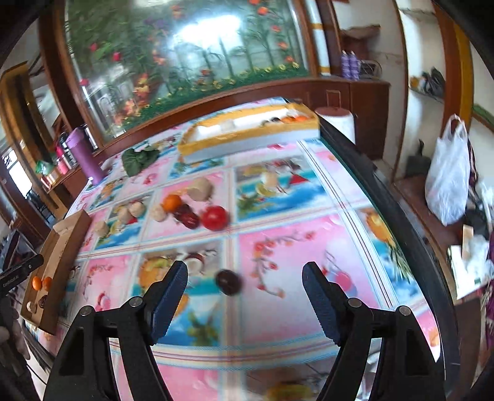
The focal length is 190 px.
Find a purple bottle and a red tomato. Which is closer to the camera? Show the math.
Purple bottle: pixel (91, 164), depth ≈ 48.9 cm
Red tomato: pixel (215, 219), depth ≈ 22.4 cm
Comparison: 22.4 < 48.9
Closer: red tomato
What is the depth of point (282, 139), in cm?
34.8
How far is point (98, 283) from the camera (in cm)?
21.7
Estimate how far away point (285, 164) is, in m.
0.304
